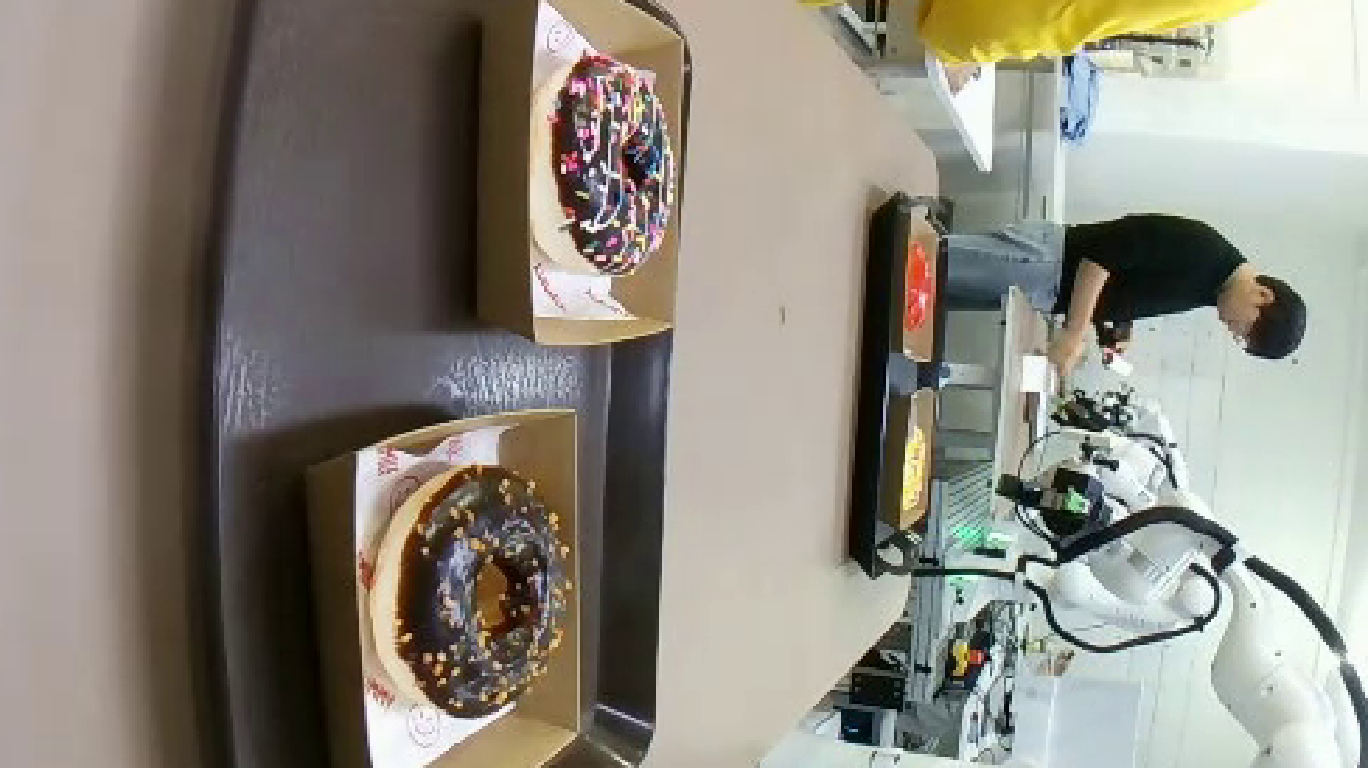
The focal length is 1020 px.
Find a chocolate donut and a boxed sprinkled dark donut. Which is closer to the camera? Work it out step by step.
Chocolate donut: pixel (463, 651), depth: about 33.6 cm
Boxed sprinkled dark donut: pixel (584, 74), depth: about 37.7 cm
Depths: 33.6 < 37.7
Closer to the camera: chocolate donut
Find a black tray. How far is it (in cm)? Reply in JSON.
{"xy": [346, 340], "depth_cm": 31.1}
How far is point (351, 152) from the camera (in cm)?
29.8
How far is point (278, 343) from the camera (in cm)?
28.1
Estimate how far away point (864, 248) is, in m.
0.93
